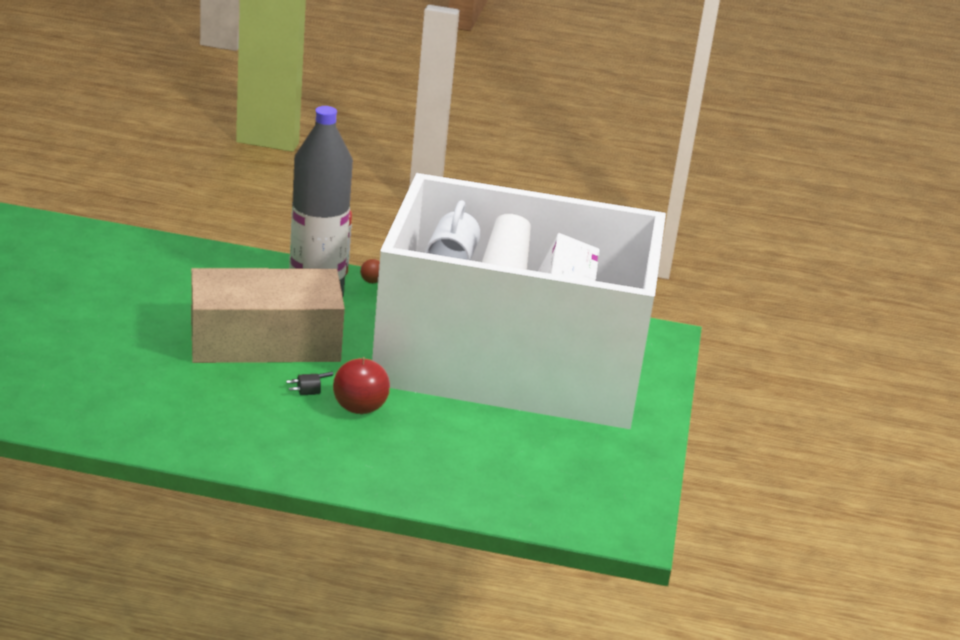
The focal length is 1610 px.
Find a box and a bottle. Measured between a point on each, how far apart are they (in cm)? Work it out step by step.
Box: pixel (266, 315), depth ≈ 230.8 cm
Bottle: pixel (321, 199), depth ≈ 240.8 cm
Gap across the image ≈ 18.7 cm
Depth gap = 240.8 − 230.8 = 10.0 cm
Straight-line distance = √(gap across the image² + depth gap²) = √(18.7² + 10.0²) = 21.2 cm
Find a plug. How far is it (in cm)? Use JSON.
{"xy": [307, 384], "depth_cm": 227.3}
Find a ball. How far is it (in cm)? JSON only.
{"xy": [370, 271], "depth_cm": 255.6}
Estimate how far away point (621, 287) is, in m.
2.195
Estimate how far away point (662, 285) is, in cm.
396.9
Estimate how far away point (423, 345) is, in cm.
228.0
